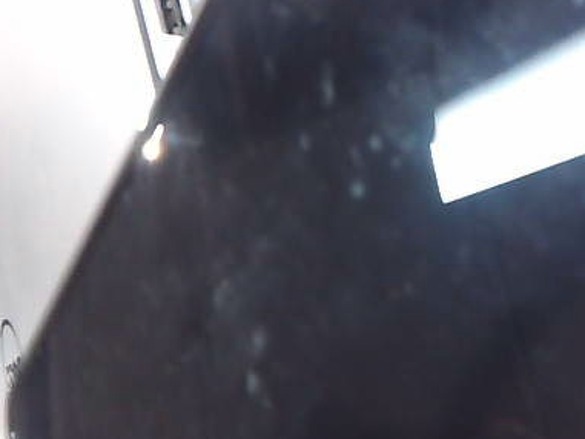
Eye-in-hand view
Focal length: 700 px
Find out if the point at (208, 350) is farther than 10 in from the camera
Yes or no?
no
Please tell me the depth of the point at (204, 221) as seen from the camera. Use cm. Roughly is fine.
14 cm
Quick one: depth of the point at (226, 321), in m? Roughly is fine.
0.13 m
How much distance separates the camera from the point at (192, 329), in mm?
144 mm
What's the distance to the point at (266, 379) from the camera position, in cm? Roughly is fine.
12 cm
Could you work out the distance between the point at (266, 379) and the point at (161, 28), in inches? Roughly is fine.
3 in
